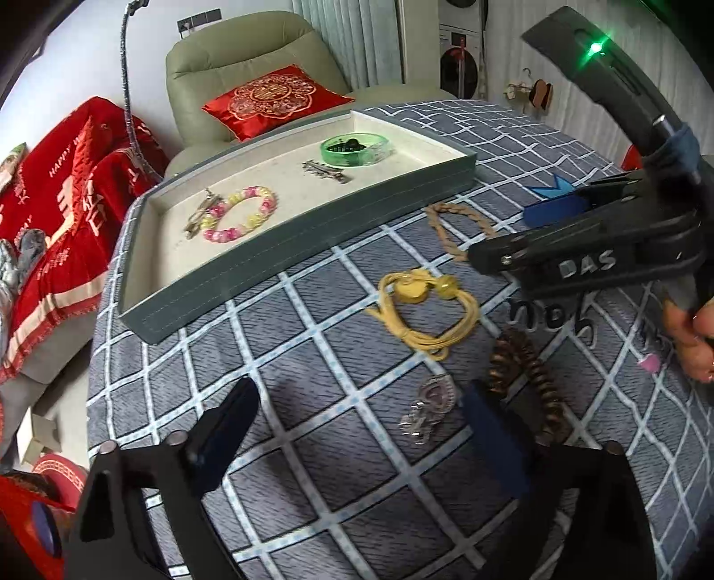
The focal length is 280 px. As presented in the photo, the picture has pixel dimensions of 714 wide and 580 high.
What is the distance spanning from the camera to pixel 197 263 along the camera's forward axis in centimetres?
18.6

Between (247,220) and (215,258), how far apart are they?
79 mm

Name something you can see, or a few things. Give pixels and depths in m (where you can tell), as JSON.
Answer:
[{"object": "red embroidered cushion", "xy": [272, 98], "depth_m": 0.685}, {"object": "pale green armchair", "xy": [250, 58]}, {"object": "red throw", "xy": [54, 188]}, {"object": "dark wooden bead bracelet", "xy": [527, 379]}, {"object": "small silver brooch", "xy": [429, 408], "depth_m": 0.113}]

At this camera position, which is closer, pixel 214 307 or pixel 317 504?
pixel 317 504

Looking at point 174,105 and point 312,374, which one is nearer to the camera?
point 312,374

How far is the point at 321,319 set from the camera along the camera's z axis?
148 mm

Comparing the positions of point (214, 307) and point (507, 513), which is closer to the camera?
point (507, 513)

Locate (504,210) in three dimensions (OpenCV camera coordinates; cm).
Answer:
(11.9, -7.8, 19.5)

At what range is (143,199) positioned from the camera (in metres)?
0.224

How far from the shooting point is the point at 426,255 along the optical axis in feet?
0.558

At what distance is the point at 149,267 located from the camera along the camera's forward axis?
18.4cm

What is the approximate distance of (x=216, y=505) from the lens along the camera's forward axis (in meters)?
0.092

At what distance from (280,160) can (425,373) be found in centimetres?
28.7

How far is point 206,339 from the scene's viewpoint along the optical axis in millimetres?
147

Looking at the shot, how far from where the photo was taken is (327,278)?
0.166 metres

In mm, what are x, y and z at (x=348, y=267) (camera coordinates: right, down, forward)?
(-7, -23, 170)

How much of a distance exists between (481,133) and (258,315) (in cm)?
37.4

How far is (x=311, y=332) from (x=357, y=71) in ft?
4.566
